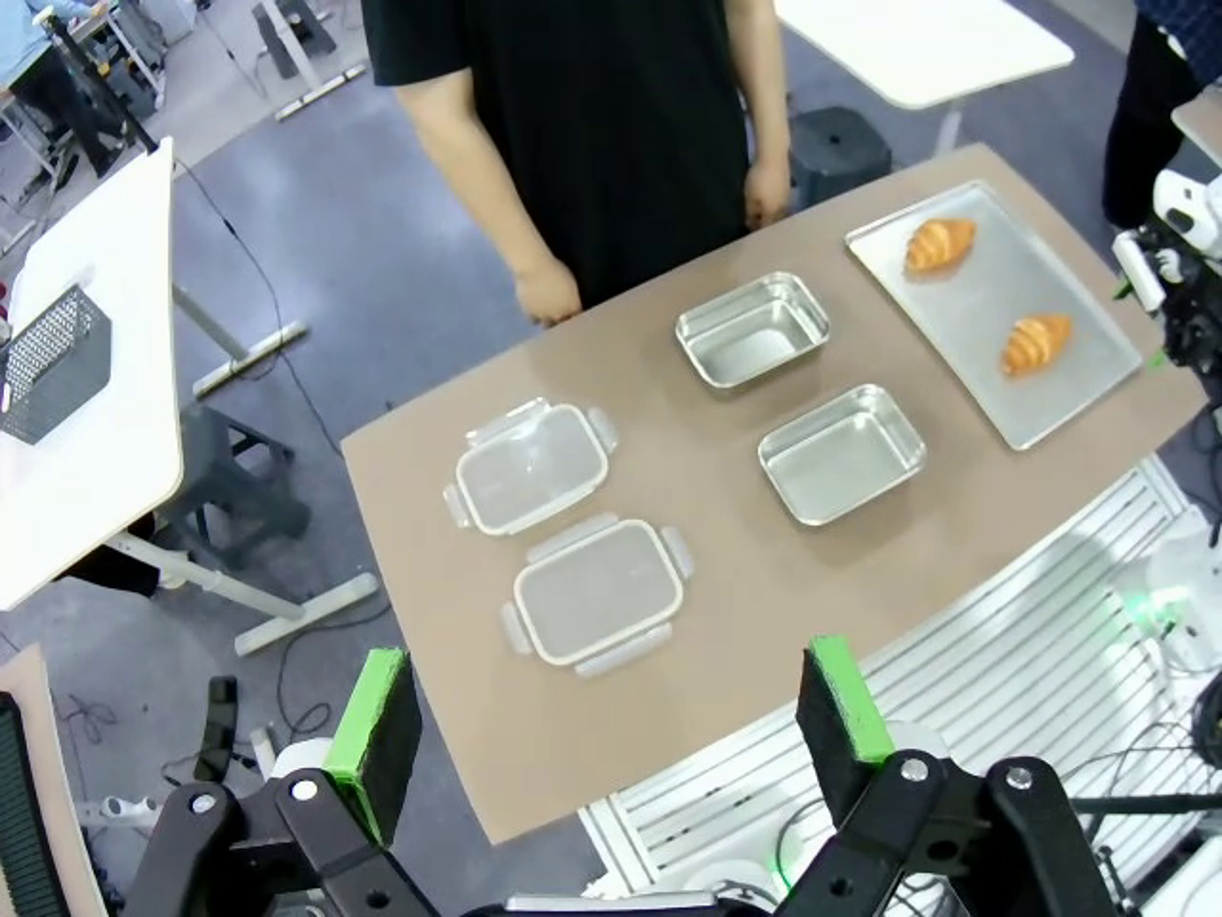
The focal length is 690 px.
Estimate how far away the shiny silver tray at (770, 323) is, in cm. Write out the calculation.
True size ≈ 18.9 cm
Edge pixels: (690, 360), (814, 300)
Size in pixels = √((814 − 690)² + (360 − 300)²) = 138 px
Depth = focal length × true size ÷ size in pixels = 690 × 18.9 ÷ 138 = 94.5 cm
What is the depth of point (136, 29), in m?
3.248
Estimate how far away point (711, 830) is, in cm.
81.3
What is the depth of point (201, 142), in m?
2.979
